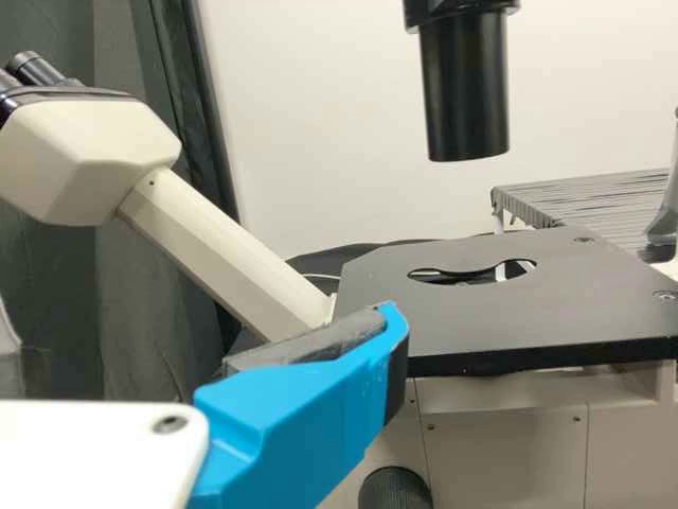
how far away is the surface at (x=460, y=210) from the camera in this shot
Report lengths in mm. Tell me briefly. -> Looks like 1016 millimetres.
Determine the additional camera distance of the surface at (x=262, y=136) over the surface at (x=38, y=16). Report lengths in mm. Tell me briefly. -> Close to 304 millimetres.
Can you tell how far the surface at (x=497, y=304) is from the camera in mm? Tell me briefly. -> It's about 260 millimetres away.
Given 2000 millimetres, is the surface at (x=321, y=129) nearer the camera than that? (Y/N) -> Y.
